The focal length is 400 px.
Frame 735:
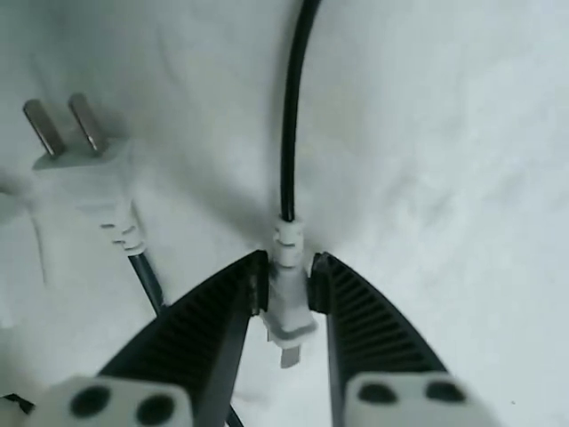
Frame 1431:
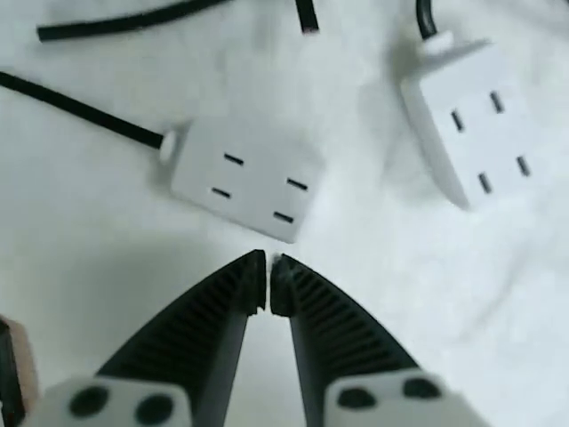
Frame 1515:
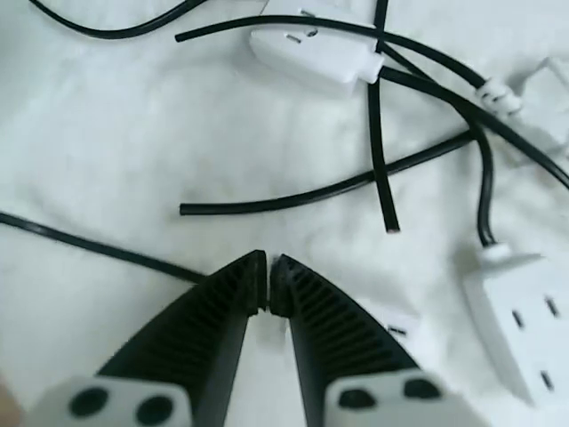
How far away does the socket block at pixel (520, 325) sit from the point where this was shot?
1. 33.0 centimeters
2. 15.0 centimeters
2
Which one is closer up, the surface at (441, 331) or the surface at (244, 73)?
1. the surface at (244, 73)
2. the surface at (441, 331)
2
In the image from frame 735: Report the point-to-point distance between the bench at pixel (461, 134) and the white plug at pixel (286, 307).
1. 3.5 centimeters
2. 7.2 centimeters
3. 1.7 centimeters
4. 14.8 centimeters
2
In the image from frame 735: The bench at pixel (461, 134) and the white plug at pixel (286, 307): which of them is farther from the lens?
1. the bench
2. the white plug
2
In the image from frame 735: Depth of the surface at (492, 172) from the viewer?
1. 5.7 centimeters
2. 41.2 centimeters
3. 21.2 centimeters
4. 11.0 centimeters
4
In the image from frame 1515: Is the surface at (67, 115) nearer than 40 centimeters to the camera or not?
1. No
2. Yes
2
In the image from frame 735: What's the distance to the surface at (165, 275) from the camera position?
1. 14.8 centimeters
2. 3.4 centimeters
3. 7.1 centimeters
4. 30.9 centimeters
1
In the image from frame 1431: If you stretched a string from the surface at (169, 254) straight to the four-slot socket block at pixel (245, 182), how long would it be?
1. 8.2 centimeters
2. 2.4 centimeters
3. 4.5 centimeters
3
